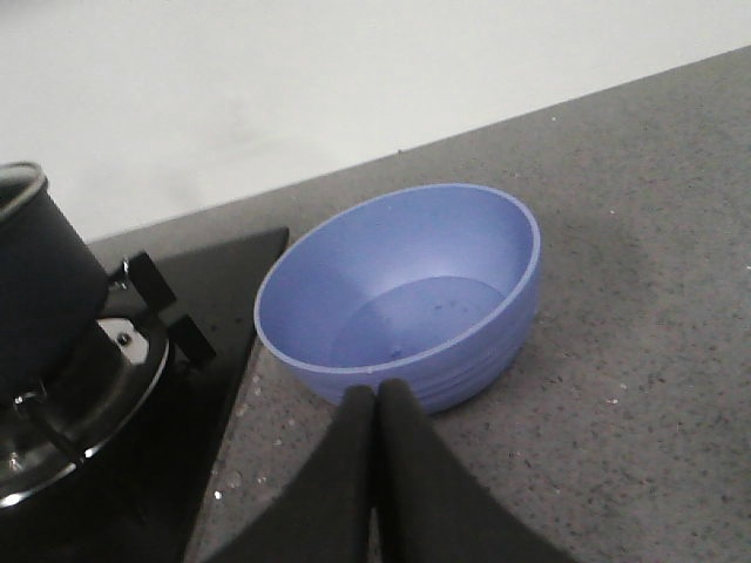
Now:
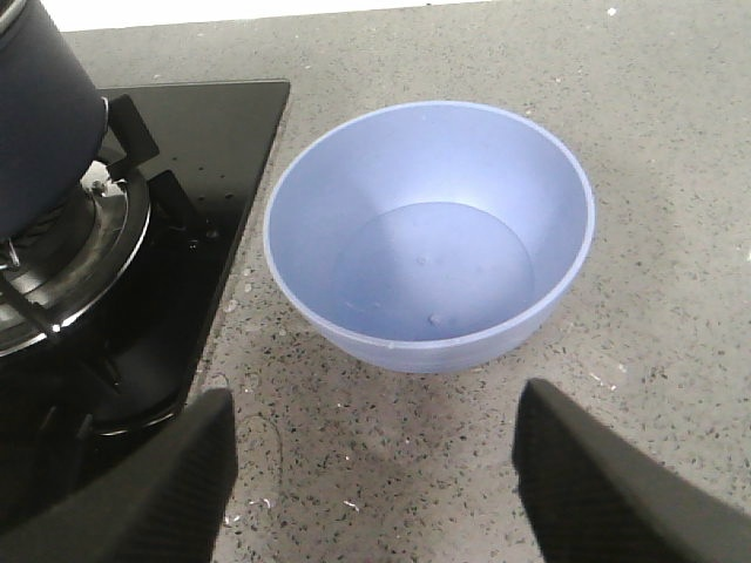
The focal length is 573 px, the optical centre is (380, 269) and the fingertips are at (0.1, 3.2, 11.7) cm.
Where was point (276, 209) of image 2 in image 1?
[266, 299]
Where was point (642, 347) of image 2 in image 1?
[635, 360]
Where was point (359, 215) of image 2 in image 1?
[348, 303]
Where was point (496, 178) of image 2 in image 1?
[463, 243]
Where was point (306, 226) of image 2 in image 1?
[299, 316]
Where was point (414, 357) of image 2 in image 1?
[393, 378]
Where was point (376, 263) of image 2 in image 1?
[367, 338]
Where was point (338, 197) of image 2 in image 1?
[326, 288]
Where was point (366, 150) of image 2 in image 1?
[345, 244]
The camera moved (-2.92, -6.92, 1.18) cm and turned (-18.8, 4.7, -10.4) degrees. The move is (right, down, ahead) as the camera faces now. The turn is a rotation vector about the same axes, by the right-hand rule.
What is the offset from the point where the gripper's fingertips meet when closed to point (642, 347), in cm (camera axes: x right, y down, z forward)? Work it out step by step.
Same point in image 1: (635, 360)
Lens distortion: small
With the camera's turn undone = (635, 360) rotated by (18.8, -4.7, 10.4) degrees = (575, 210)
Shift in y = 210 - 347 = -137 px
Pixels from centre = 210 - 269 = -59 px
Depth = (focal length * move down - pixels from centre * move ahead) / shift = (573 * (-6.92) - (-59) * 1.18) / (-137) = (-3965.16 - (-69.62)) / (-137) = -3895.54 / (-137) = 28.4 cm
Right of the camera = (x - centre x) * depth / focal length = (642 - 380) * 28.4 / 573 = 13.0 cm
Down from the camera = (y - centre y) * depth / focal length = (347 - 269) * 28.4 / 573 = 3.9 cm
Offset = (right, down, depth) - fingertips = (13.0, 3.9, 28.4) - (0.1, 3.2, 11.7) = (12.9, 0.7, 16.7) cm
Would closing now pinch that exact spot? no
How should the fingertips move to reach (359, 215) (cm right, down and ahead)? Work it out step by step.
Same point in image 1: (348, 303)
Lens distortion: small
With the camera's turn undone = (348, 303) rotated by (18.8, -4.7, 10.4) degrees = (310, 100)
Shift in y = 100 - 215 = -115 px
Pixels from centre = 100 - 269 = -169 px
Depth = (focal length * move down - pixels from centre * move ahead) / shift = (573 * (-6.92) - (-169) * 1.18) / (-115) = (-3965.16 - (-199.42)) / (-115) = -3765.74 / (-115) = 32.7 cm
Right of the camera = (x - centre x) * depth / focal length = (359 - 380) * 32.7 / 573 = -1.2 cm
Down from the camera = (y - centre y) * depth / focal length = (215 - 269) * 32.7 / 573 = -3.1 cm
Offset = (right, down, depth) - fingertips = (-1.2, -3.1, 32.7) - (0.1, 3.2, 11.7) = (-1.3, -6.3, 21.0) cm
Would closing now pinch that exact spot? no
